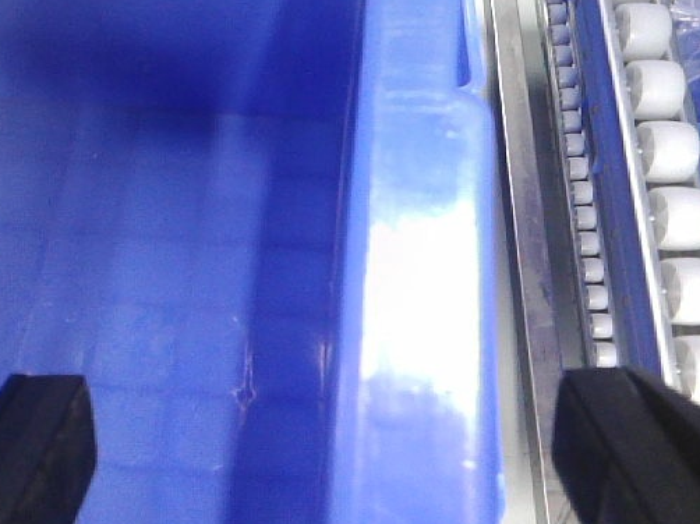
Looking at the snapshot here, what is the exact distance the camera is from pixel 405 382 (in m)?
0.12

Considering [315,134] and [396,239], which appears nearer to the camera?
[396,239]

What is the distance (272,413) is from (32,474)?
0.19 metres

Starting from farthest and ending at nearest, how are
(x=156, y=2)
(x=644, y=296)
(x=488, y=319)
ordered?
1. (x=644, y=296)
2. (x=156, y=2)
3. (x=488, y=319)

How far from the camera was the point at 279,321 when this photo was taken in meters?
0.29

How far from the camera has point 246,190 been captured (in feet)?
1.00

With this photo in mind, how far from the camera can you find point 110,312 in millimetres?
273

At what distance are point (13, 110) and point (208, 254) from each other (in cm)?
11.7

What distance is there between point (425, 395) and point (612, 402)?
2.8 cm

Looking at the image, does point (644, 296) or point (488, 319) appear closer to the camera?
point (488, 319)

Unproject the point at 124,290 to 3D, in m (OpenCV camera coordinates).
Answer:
(-0.093, 0.012, 0.280)

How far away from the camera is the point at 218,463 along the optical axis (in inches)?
10.24

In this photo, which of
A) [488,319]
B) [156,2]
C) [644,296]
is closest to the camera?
[488,319]

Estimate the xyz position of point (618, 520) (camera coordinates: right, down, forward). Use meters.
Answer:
(0.034, 0.033, 0.093)

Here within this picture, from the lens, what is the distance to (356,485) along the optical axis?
0.11 metres

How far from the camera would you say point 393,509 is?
0.356ft

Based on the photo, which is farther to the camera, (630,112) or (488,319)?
(630,112)

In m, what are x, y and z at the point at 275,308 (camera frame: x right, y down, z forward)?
(-0.032, 0.020, 0.293)

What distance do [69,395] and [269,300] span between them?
19.0 cm

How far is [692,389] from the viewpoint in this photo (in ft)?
1.00

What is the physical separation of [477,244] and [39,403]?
0.08 metres

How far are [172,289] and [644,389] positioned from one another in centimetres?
21.7

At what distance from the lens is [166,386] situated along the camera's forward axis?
261mm
